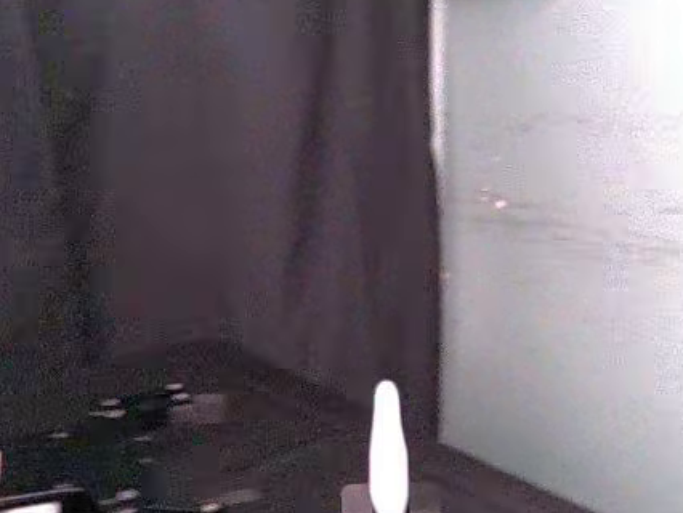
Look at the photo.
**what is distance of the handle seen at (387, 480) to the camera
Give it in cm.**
About 14.6 cm

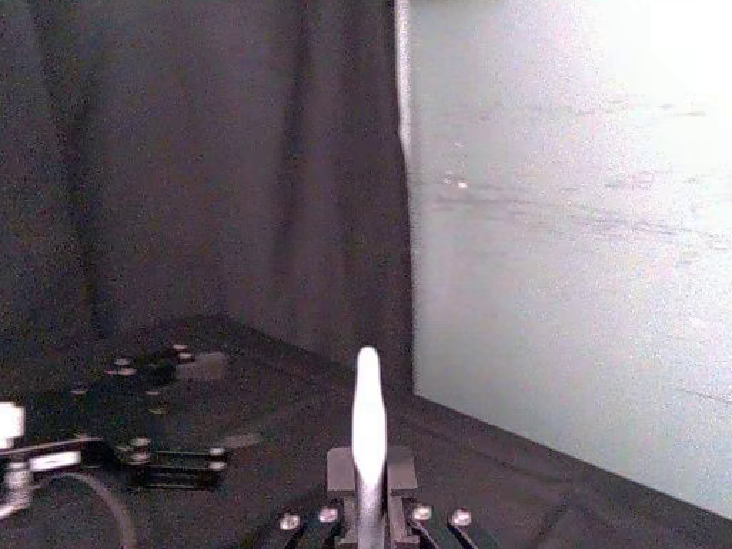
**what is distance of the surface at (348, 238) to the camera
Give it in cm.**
About 87.2 cm

